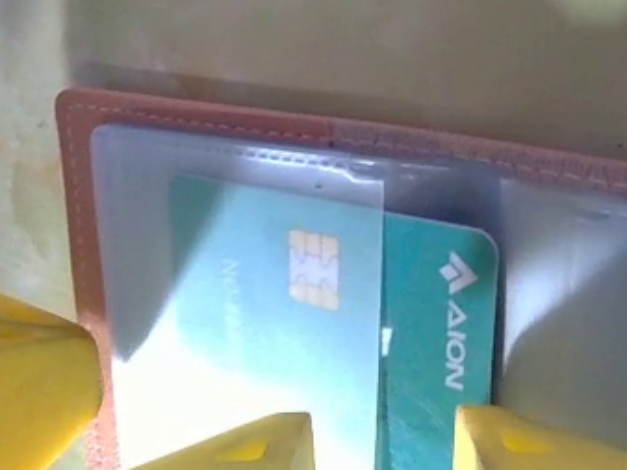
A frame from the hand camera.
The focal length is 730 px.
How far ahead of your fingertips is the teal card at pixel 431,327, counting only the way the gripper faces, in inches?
0.5

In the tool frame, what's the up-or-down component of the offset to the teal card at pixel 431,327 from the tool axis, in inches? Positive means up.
0.4

